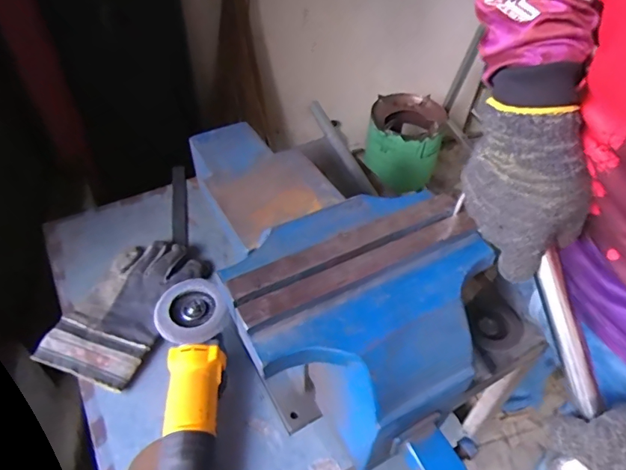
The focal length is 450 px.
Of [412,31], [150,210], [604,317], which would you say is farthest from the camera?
[412,31]

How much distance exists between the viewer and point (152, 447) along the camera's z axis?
0.548m

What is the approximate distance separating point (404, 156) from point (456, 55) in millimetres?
564

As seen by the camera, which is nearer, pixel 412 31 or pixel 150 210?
pixel 150 210

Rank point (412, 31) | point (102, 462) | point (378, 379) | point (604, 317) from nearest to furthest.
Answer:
point (378, 379)
point (604, 317)
point (102, 462)
point (412, 31)

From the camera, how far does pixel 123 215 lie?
0.810 metres

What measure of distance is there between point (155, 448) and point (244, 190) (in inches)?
13.26

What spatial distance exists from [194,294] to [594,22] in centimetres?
49.3

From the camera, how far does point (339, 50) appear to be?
1559mm

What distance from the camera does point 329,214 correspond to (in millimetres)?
480

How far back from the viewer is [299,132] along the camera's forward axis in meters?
1.681

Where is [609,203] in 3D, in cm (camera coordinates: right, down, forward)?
(20.7, -2.2, 31.6)

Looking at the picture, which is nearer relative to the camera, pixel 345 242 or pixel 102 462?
pixel 345 242

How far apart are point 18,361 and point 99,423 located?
0.383 m

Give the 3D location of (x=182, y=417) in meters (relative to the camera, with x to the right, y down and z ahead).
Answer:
(-0.146, 0.205, 0.509)

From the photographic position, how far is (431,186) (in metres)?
1.656

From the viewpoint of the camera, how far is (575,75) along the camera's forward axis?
12.00 inches

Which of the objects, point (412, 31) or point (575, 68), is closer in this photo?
point (575, 68)

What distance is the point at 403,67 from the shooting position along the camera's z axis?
1.663m

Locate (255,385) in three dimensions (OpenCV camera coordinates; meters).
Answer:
(-0.077, 0.200, 0.604)

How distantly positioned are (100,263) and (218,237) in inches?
7.46

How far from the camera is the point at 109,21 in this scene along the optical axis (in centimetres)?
117.7

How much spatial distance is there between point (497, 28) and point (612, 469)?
1.128 ft
